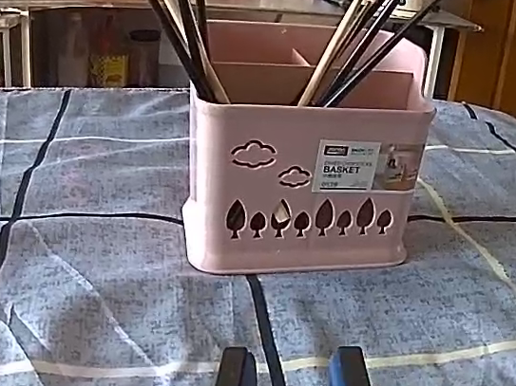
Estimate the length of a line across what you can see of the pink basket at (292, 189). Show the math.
Physical span ≈ 14.3 cm
Opposite edges: (190, 144), (420, 160)
Apparent span = √((420 − 190)² + (160 − 144)²) = 231 px
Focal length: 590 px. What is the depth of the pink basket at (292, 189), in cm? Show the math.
Distance from the camera = focal length × physical span / apparent span = 590 × 14.3 / 231 = 36.5 cm
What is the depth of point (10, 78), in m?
1.224
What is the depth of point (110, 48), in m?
1.560
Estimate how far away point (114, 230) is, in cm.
38.5
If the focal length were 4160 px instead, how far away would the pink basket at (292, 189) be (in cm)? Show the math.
Distance from the camera = focal length × physical span / apparent span = 4160 × 14.3 / 231 = 257.5 cm
